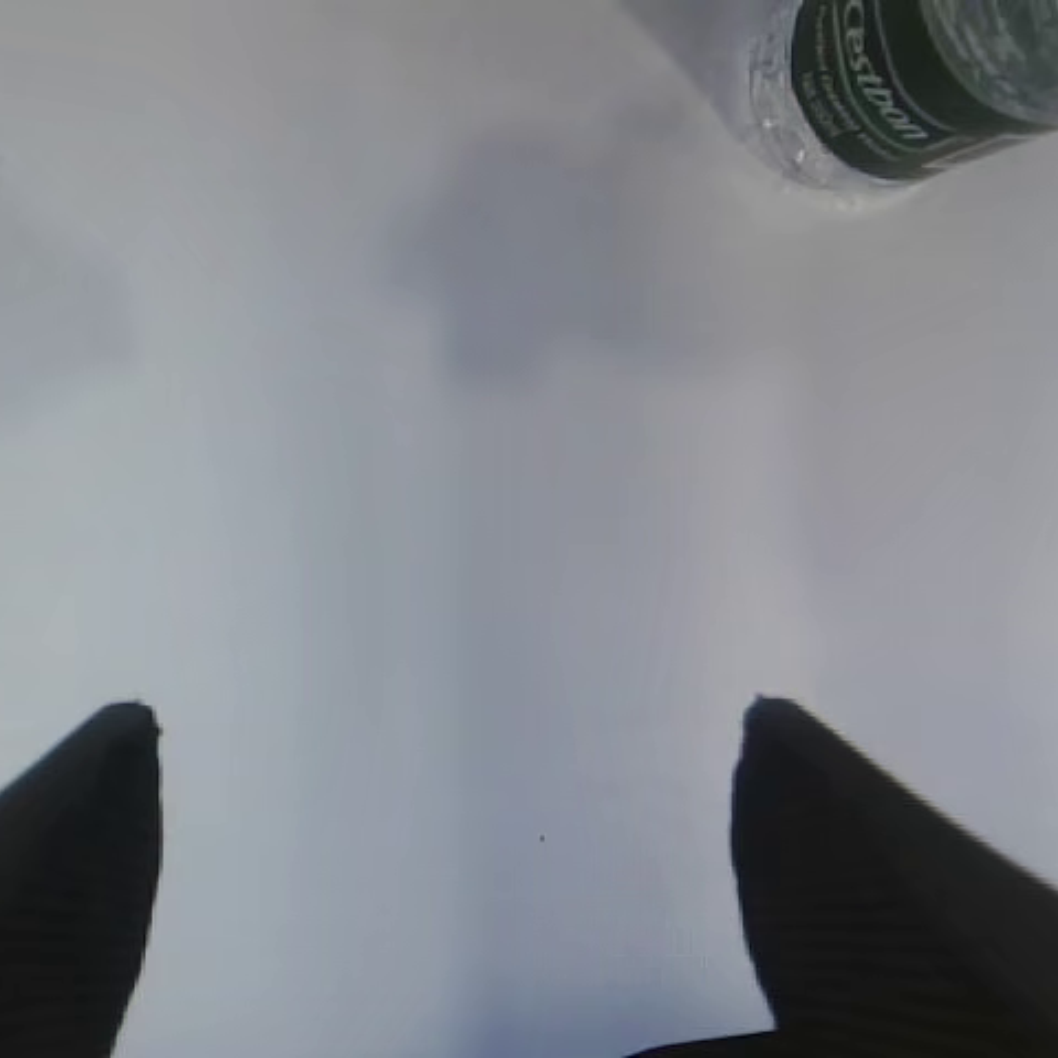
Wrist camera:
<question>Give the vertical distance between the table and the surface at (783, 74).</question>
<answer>21 mm.</answer>
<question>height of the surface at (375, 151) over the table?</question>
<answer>0 mm.</answer>
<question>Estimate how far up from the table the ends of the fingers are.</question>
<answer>158 mm.</answer>
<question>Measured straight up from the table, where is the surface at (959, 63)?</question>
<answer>80 mm.</answer>
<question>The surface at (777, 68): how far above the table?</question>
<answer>17 mm.</answer>
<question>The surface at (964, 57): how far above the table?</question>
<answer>81 mm.</answer>
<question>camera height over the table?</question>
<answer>274 mm.</answer>
